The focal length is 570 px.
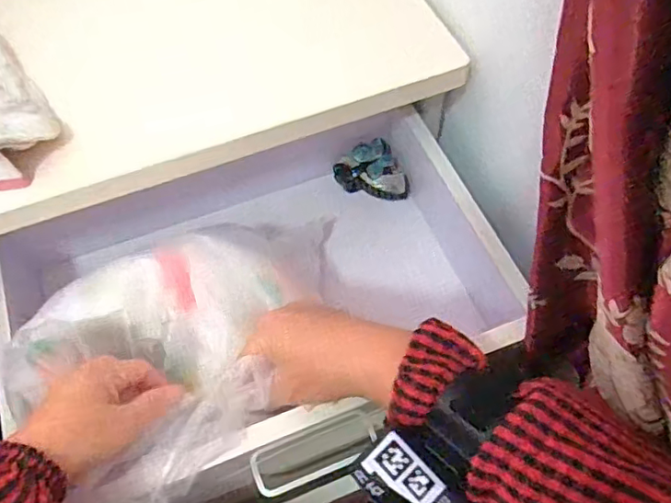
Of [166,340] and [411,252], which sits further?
[411,252]

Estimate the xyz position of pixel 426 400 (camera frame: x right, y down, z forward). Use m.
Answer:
(0.048, 0.079, 0.298)

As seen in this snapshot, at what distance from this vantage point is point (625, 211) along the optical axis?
20.5cm

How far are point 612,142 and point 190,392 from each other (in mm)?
322

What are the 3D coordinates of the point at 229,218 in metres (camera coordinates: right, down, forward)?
(-0.118, -0.037, 0.636)

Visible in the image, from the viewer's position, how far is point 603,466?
0.261m

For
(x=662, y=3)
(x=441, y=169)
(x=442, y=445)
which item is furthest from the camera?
(x=441, y=169)

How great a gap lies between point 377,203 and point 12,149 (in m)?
0.338

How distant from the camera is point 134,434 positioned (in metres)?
0.348

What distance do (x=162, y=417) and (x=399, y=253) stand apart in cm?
29.9

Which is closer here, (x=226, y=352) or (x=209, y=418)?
(x=209, y=418)

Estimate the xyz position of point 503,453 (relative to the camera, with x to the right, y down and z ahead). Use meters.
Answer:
(0.082, 0.099, 0.275)

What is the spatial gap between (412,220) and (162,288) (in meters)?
0.282

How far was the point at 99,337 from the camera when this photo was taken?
16.16 inches

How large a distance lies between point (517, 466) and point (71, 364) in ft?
1.028

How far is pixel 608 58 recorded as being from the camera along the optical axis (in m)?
0.174

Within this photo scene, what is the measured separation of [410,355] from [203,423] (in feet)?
0.471

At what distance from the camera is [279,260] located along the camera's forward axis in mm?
461

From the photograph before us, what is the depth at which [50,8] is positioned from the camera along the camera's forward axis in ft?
1.860

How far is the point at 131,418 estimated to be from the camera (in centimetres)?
34.8

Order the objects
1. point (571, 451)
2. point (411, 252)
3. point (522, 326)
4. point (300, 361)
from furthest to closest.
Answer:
point (411, 252) > point (522, 326) > point (300, 361) > point (571, 451)

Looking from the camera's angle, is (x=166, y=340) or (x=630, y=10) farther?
(x=166, y=340)

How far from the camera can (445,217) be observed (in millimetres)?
591
